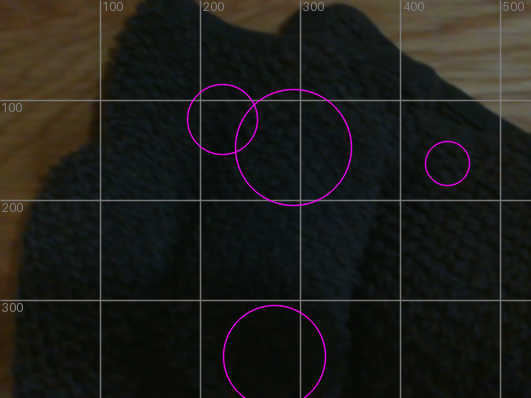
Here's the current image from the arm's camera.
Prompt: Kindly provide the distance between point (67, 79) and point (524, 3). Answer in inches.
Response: about 5.7 in

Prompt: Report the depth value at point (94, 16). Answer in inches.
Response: about 6.8 in

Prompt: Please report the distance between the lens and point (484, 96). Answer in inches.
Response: about 6.8 in

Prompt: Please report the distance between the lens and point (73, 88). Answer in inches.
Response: about 6.6 in

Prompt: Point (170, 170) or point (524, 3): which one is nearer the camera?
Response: point (170, 170)

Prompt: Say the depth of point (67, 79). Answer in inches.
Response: about 6.6 in

